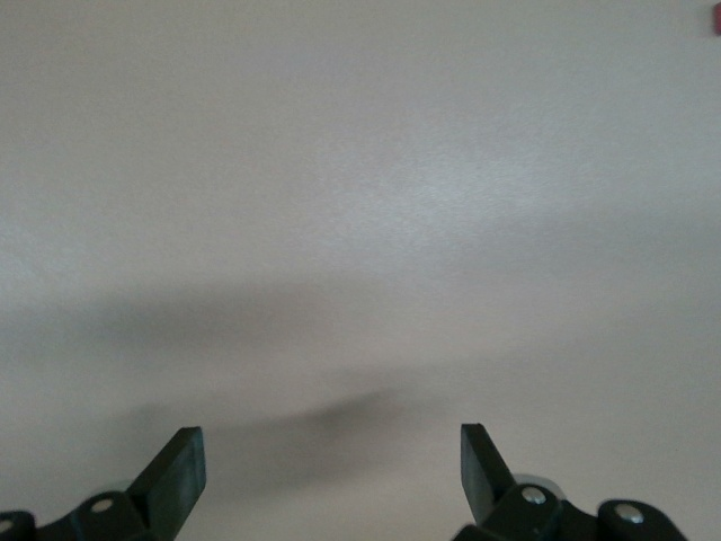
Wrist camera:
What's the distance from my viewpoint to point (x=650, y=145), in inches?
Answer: Close to 8.8 inches.
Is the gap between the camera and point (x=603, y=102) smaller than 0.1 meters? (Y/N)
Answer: N
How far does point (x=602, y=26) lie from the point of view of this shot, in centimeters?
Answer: I'd estimate 21.7 centimeters.
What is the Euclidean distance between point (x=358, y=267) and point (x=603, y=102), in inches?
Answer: About 5.9 inches apart.
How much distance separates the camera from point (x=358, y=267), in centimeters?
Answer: Around 20.8 centimeters.
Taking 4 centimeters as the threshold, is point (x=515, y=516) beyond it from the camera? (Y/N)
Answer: Y
